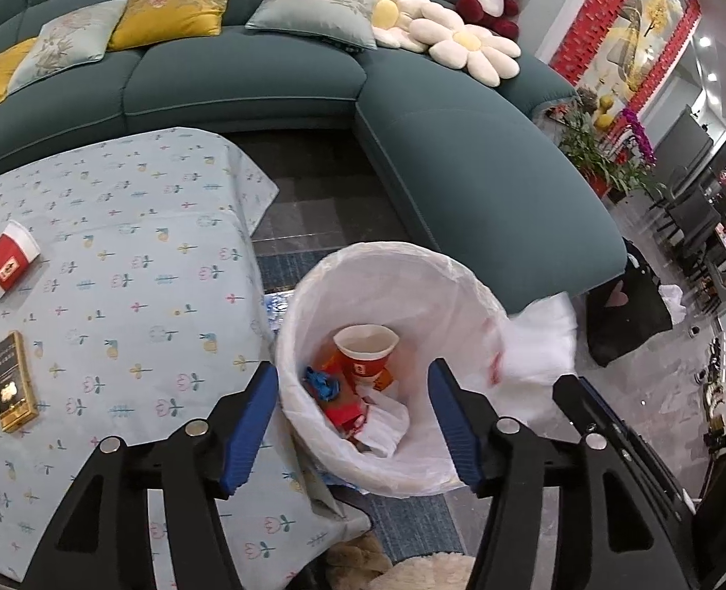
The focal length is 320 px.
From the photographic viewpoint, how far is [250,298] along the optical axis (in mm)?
289

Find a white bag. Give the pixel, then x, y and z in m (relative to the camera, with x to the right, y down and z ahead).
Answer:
[376, 251], at (0.014, -0.044, 0.322)

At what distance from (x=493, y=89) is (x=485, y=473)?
138.0cm

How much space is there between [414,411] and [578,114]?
1766mm

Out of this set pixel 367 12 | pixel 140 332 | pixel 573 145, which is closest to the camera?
pixel 140 332

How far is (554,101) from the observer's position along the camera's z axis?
1.009m

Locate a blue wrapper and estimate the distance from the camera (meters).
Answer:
[322, 385], 0.420 meters

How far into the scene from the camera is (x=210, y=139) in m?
0.379

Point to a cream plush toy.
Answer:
(402, 581)

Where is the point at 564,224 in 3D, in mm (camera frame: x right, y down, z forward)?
(482, -161, 634)

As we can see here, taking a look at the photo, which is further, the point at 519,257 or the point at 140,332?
the point at 519,257

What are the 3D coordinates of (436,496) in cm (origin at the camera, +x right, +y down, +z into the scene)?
(17.9, 48.2, 63.4)

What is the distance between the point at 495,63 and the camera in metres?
0.991

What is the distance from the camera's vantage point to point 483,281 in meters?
0.533

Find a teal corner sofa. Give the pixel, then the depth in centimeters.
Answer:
[453, 153], 61.2 centimeters

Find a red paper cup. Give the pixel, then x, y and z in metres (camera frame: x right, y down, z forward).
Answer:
(366, 352), at (0.005, 0.080, 0.438)

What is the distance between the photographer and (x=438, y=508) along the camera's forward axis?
0.618 m

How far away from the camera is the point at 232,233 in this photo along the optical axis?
1.032ft

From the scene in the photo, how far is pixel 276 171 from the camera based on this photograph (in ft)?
3.284

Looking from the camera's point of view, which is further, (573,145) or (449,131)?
(573,145)

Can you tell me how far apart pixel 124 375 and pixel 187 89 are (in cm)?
74.8

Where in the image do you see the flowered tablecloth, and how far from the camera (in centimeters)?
[118, 256], 25.7 centimeters

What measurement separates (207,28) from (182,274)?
920 millimetres
